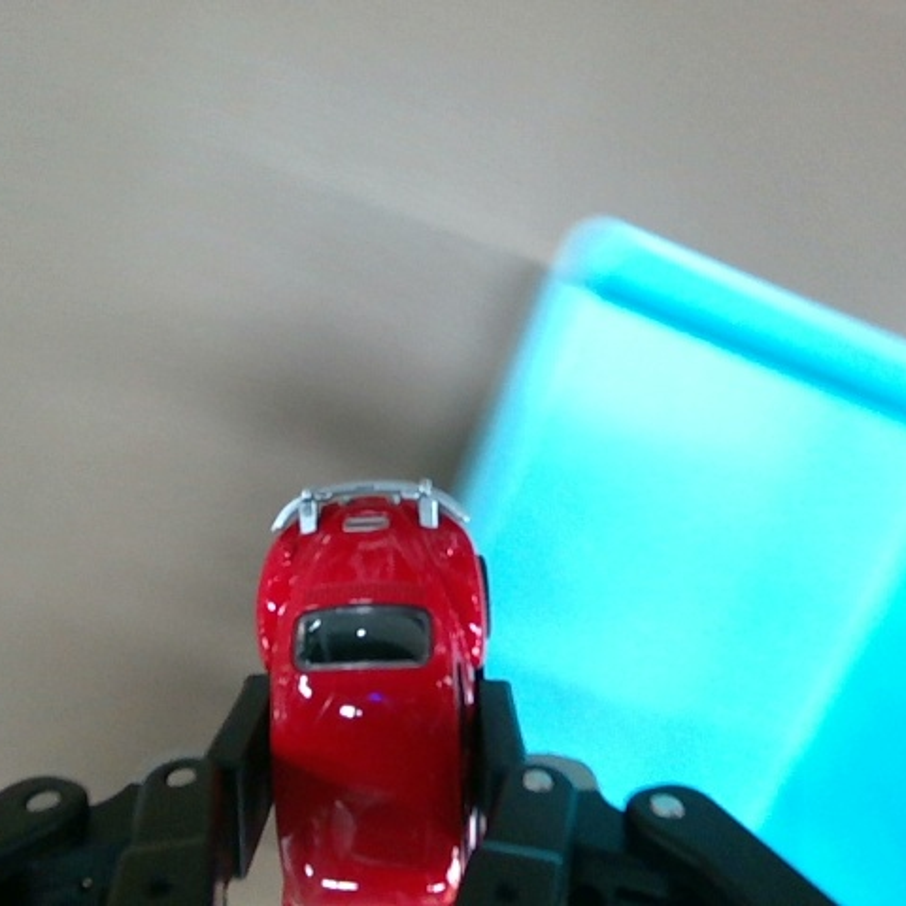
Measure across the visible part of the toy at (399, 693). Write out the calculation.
Actual size ≈ 3.7 cm
Edges: (272, 693), (474, 693)
Apparent size = 474 - 272 = 202 px
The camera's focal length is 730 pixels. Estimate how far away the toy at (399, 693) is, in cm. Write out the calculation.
Depth = focal length · actual size / apparent size = 730 · 3.7 / 202 = 13.4 cm
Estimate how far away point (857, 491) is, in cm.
35.3
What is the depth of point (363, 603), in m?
0.13
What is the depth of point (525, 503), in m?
0.35
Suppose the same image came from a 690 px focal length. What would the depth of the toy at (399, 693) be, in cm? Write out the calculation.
Depth = focal length · actual size / apparent size = 690 · 3.7 / 202 = 12.6 cm
